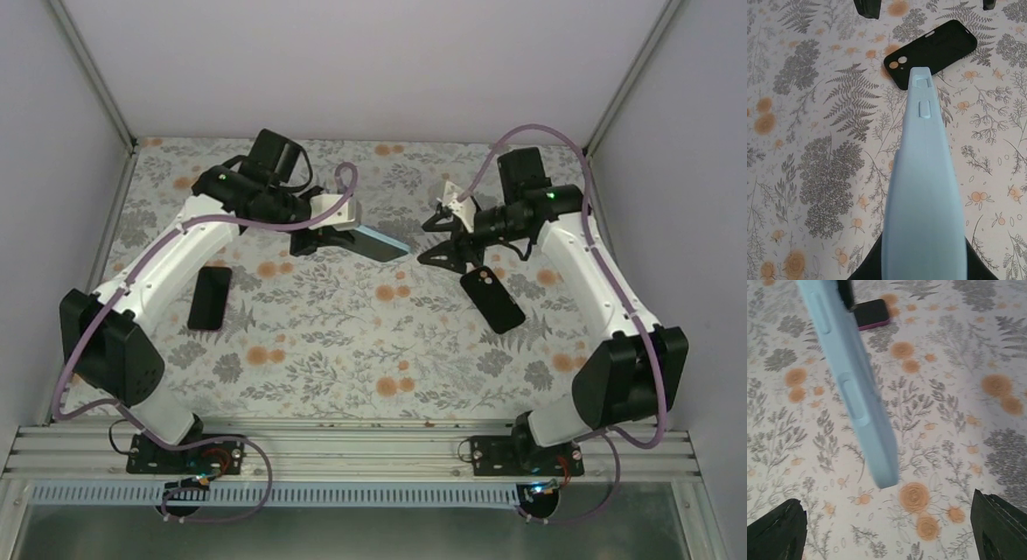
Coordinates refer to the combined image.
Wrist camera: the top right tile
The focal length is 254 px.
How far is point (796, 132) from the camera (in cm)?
41.6
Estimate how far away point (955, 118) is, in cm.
37.8
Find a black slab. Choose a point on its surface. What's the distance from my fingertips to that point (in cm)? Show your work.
Where the fingertips would meet: pixel (922, 230), depth ≈ 9.5 cm
Black slab: pixel (931, 52), depth ≈ 42.9 cm
Ahead = object depth - fingertip depth = 42.9 - 9.5 = 33.4 cm
Right of the fingertips ≈ 2.3 cm
Down from the fingertips ≈ -18.3 cm
Distance = √(ahead² + right² + down²) = √(33.4² + 2.3² + (-18.3)²) = 38.2 cm
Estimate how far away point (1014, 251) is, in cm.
29.8
